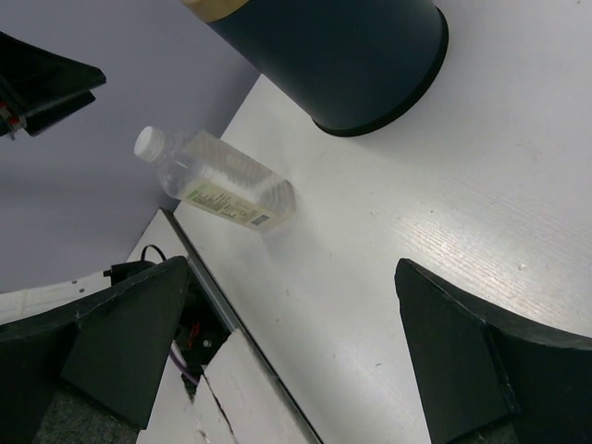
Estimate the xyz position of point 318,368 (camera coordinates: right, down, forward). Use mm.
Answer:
(17, 180, 436)

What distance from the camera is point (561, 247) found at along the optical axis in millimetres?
317

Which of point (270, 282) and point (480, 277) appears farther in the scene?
point (270, 282)

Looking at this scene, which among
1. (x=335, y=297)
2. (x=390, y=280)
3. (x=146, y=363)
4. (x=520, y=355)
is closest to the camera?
(x=520, y=355)

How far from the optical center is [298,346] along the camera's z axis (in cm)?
46.6

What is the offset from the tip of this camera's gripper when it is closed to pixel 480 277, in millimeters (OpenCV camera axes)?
(178, 37, 203)

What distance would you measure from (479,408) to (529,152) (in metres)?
0.356

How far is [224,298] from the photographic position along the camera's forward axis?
1.949ft

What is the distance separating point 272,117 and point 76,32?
0.347 m

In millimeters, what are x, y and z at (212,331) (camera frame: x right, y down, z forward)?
(-144, 176, 567)

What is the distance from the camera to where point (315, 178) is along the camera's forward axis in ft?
1.782

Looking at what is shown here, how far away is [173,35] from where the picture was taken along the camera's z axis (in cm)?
66.9

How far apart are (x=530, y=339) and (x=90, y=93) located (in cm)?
48.1

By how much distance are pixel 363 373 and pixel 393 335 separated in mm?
54

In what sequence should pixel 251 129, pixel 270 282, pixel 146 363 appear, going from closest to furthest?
pixel 146 363, pixel 270 282, pixel 251 129

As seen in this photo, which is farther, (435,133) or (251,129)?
(251,129)

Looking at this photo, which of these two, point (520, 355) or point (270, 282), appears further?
point (270, 282)

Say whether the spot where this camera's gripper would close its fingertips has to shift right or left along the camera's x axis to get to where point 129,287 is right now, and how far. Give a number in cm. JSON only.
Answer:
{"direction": "left", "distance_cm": 4.5}

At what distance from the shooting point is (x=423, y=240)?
402 millimetres

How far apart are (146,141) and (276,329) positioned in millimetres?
292

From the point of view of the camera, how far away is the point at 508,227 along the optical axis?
1.147 ft

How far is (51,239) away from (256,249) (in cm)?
45.2

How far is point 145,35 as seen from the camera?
25.37 inches

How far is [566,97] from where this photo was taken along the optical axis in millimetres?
353

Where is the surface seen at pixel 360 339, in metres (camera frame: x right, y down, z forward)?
(0.064, 0.136, 0.413)

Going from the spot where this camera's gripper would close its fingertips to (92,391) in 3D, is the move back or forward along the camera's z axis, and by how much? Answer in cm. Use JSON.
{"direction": "back", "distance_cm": 6.4}

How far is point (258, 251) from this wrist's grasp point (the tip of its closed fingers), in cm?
43.0
